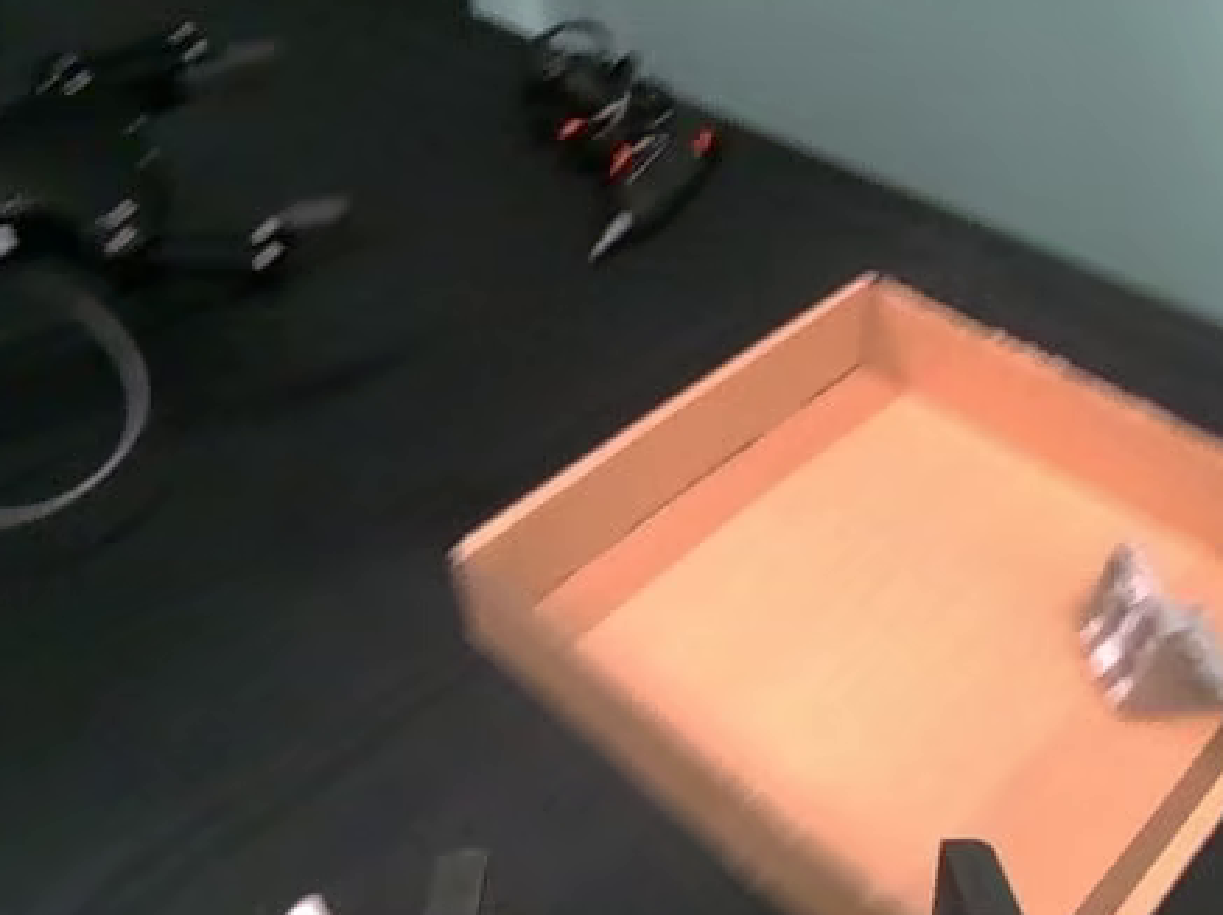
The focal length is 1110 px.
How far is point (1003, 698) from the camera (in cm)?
32.9
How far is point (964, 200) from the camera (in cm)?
85.9
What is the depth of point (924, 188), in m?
0.882
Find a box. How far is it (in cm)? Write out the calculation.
Position in the image: (804, 594)
Edge pixels: (698, 383), (1216, 824)
Span in the image = sqrt((1216 - 698)^2 + (824 - 383)^2) = 680 px
Actual span: about 20.3 cm
Depth = focal length * actual span / span in the image = 1110 * 20.3 / 680 = 33.1 cm
